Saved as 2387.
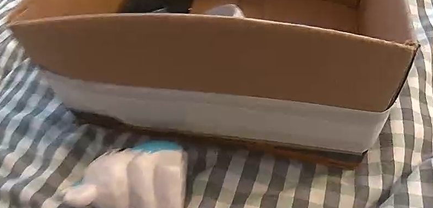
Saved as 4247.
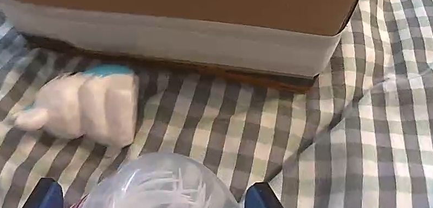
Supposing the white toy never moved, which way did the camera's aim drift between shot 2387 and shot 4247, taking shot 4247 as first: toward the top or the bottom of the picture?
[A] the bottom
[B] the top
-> B
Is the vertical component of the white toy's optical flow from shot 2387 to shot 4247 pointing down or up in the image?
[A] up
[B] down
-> A
